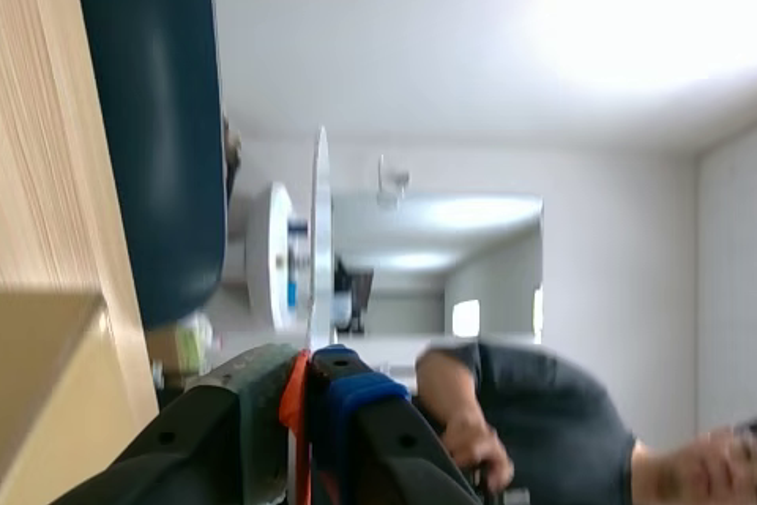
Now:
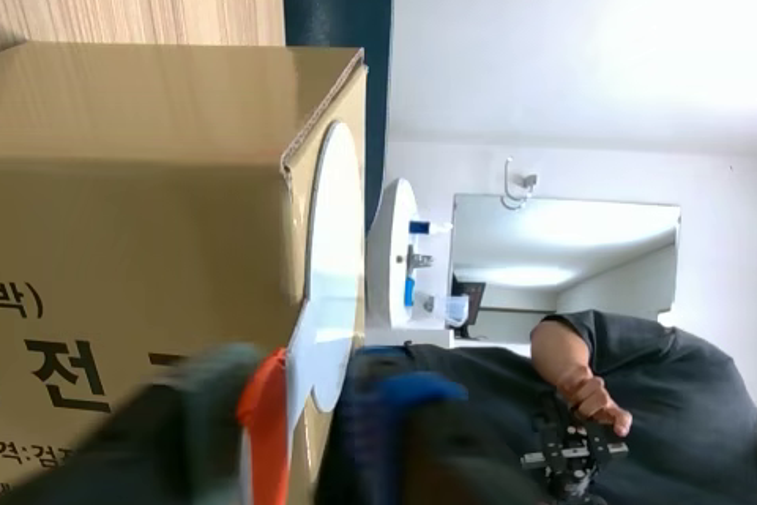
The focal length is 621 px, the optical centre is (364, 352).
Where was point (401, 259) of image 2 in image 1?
[281, 262]
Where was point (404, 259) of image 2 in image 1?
[284, 262]
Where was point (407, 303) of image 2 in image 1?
[291, 306]
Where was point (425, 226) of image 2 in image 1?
[303, 228]
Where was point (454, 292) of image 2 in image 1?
[338, 291]
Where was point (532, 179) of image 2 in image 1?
[405, 176]
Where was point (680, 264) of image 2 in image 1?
[545, 252]
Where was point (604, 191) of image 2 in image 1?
[473, 186]
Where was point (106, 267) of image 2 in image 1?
out of view
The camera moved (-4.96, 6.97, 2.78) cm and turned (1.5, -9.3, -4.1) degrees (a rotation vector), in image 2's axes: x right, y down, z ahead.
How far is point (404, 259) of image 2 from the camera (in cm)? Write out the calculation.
Same point in image 1: (284, 262)
Lens distortion: small
With the camera's turn undone = (284, 262) rotated by (-1.5, 9.3, 4.1) degrees = (391, 277)
Parallax in y = 277 - 259 = 18 px
Pixels from centre = 277 - 352 = -75 px
Depth = (focal length * move down - pixels from centre * move ahead) / parallax = (621 * 6.97 - (-75) * 2.78) / 18 = (4328.37 - (-208.5)) / 18 = 4536.87 / 18 = 252.0 cm
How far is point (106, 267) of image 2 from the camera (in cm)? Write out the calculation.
Same point in image 1: out of view, so can't triangulate
Depth by eye ~ 11.6 cm
